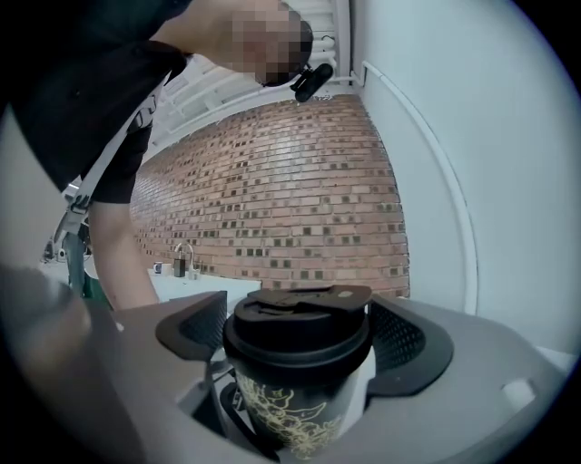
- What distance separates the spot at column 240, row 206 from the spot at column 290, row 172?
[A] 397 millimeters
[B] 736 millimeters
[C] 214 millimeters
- A
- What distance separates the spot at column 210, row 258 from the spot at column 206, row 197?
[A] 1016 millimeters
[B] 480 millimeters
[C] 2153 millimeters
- B
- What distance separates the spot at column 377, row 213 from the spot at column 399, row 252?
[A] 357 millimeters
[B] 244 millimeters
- B
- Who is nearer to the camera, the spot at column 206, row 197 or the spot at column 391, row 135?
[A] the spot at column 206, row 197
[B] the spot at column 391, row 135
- B
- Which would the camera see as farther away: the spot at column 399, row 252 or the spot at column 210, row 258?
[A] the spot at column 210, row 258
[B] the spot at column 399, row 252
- A
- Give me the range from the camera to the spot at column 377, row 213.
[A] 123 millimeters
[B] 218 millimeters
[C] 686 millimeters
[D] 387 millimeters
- C
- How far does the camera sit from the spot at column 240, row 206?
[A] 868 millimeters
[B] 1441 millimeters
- A
